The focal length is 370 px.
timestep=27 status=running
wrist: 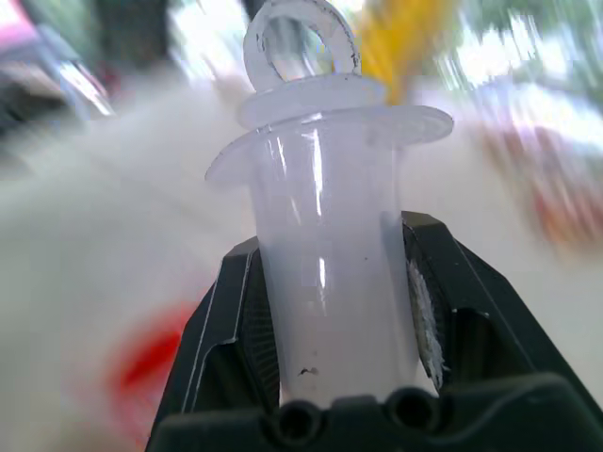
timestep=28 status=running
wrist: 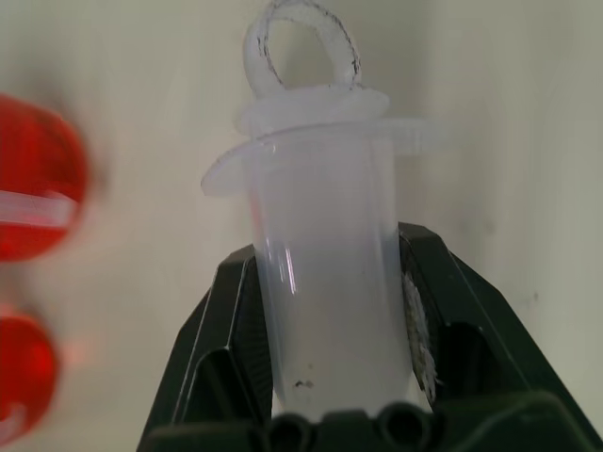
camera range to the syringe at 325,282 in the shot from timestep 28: 78 millimeters
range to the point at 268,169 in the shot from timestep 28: 78 millimeters
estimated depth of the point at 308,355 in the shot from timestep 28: 80 millimeters
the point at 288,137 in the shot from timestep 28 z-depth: 75 millimeters
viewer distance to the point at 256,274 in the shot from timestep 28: 83 millimeters
